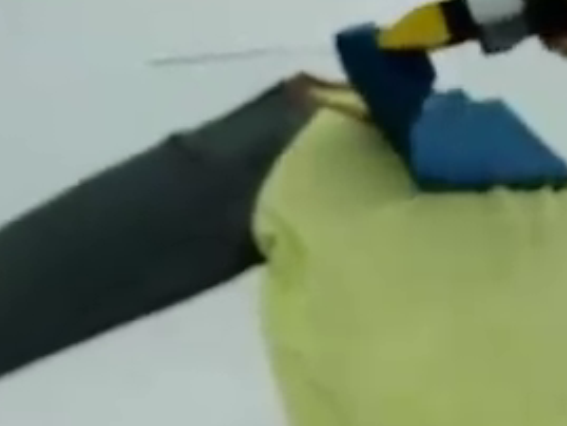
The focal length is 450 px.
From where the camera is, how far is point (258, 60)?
478 millimetres

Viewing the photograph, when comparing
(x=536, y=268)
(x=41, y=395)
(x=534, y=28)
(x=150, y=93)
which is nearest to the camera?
(x=41, y=395)

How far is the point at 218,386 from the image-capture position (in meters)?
0.21

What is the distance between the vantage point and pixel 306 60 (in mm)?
490

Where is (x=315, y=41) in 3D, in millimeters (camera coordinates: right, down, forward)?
(35, -217, 533)

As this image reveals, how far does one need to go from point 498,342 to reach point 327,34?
452 millimetres

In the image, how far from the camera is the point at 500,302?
0.858 feet

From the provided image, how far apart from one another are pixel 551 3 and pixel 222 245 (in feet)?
0.86

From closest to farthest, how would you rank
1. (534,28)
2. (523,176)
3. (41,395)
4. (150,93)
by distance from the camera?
(41,395) < (534,28) < (523,176) < (150,93)

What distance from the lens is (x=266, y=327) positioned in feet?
0.78

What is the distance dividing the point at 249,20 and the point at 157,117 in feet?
0.88

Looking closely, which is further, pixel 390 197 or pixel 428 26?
pixel 390 197

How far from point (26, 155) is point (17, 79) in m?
0.17

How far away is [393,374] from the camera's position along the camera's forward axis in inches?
8.65

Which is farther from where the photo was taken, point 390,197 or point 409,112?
point 390,197

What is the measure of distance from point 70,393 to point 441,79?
1.629 feet

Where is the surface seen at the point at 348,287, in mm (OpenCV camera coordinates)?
(38, 43, 257)

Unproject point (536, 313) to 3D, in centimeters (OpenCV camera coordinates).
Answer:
(16.8, 6.3, 25.8)

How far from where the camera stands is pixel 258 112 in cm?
38.3

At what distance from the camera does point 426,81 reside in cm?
29.2

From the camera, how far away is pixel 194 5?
0.61m

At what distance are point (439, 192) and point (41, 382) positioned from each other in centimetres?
30.3

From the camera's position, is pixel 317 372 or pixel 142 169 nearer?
pixel 317 372
